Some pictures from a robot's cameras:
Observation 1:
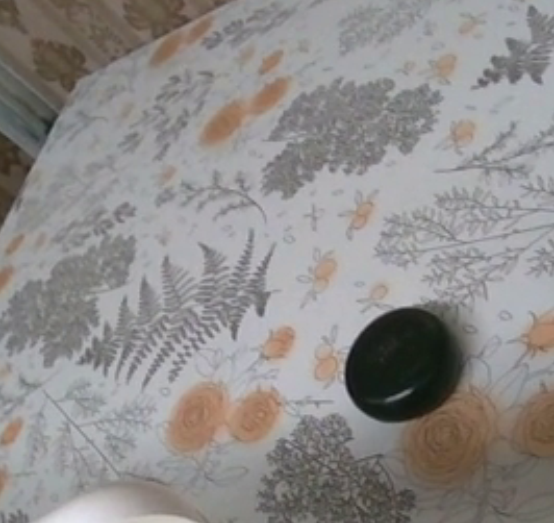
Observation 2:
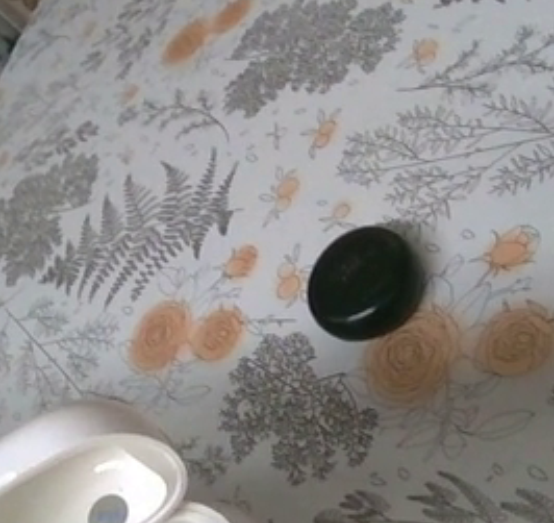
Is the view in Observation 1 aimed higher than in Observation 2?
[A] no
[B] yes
B
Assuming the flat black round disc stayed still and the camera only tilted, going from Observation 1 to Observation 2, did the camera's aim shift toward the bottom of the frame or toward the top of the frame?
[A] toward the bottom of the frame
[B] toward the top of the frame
A
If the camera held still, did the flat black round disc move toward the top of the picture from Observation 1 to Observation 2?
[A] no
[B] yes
B
